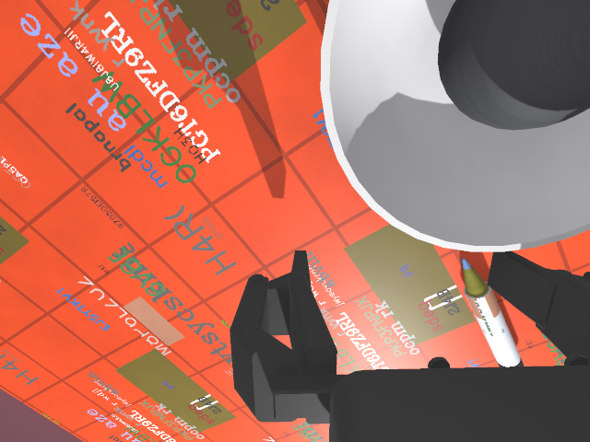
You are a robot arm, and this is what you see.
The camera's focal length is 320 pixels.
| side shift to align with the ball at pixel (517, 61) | 0.3 in right. |
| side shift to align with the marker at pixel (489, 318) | 2.2 in right. |
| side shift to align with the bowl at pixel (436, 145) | 0.5 in right. |
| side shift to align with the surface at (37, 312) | 8.5 in left. |
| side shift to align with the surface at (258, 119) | 2.6 in left. |
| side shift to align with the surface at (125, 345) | 6.4 in left. |
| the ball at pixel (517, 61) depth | 3.3 in. |
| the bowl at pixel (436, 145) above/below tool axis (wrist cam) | 2.3 in up. |
